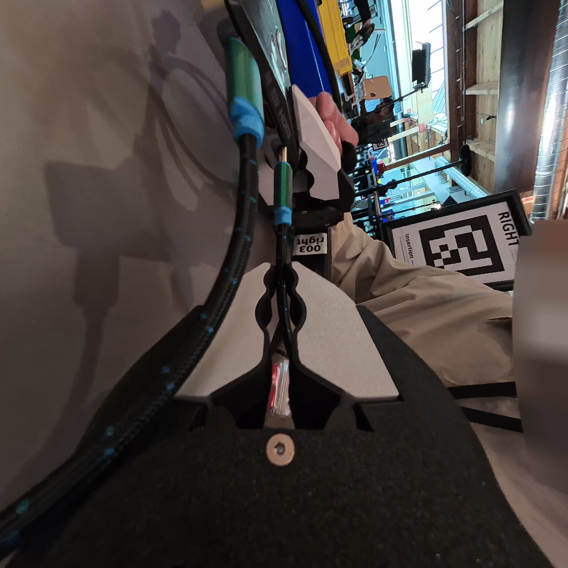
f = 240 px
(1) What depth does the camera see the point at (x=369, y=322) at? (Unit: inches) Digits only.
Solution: 3.4
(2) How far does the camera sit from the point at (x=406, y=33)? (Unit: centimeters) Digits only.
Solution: 449.8
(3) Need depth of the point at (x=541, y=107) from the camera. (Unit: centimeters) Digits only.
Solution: 296.0
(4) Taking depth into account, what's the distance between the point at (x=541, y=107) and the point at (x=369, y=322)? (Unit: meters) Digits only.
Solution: 4.814
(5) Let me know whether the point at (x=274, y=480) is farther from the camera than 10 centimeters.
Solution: no
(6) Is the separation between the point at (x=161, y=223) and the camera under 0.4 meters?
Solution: yes
